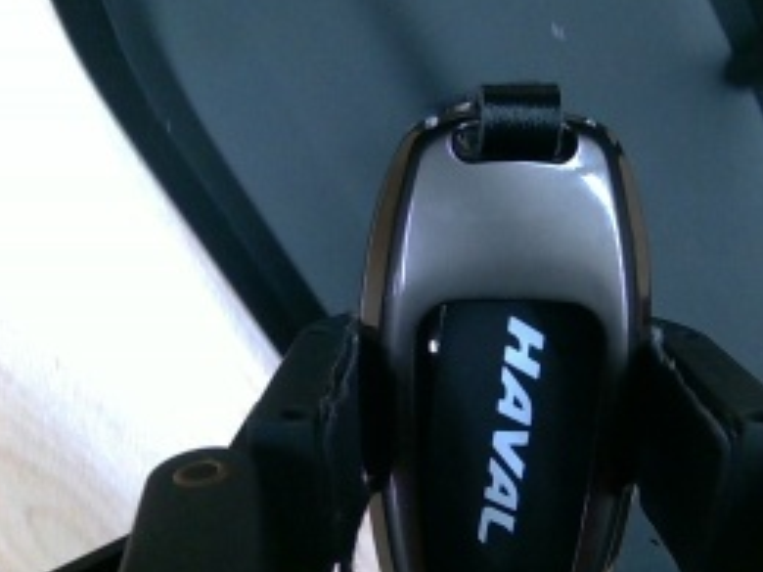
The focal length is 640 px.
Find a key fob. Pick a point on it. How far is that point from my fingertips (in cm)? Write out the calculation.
Where the fingertips would meet: at (495, 380), depth ~ 11.2 cm
Key fob: at (503, 306), depth ~ 8.3 cm
Forward = object depth - fingertip depth = 8.3 - 11.2 = -2.9 cm
Right of the fingertips ~ -0.1 cm
Down from the fingertips ~ -1.1 cm
Total distance = sqrt(forward**2 + right**2 + down**2) = sqrt((-2.9)**2 + (-0.1)**2 + (-1.1)**2) = 3.1 cm
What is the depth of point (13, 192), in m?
0.168
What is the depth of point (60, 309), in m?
0.175
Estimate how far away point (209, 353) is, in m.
0.181
